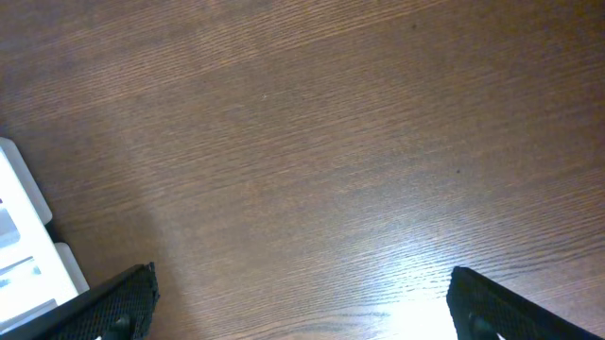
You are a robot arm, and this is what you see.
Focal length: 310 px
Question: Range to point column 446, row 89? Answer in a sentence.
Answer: It's roughly 27.8 cm from the lens.

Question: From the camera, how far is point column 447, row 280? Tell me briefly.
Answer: Maybe 29.5 cm.

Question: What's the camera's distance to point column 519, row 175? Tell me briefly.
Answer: Around 28.5 cm.

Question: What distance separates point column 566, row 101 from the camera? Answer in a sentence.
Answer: It's about 27.8 cm away.

